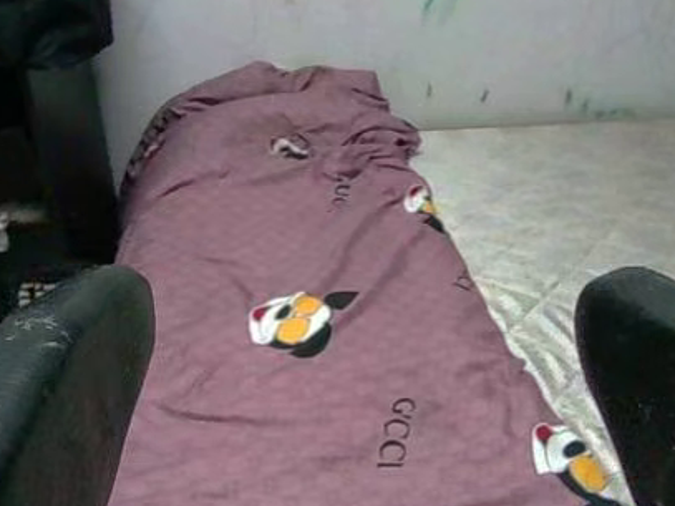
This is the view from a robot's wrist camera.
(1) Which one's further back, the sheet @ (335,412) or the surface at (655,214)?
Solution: surface at (655,214)
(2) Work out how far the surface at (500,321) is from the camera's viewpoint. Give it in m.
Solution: 0.79
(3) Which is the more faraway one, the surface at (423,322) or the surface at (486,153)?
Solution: surface at (486,153)
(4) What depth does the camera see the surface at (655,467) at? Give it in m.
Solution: 0.08
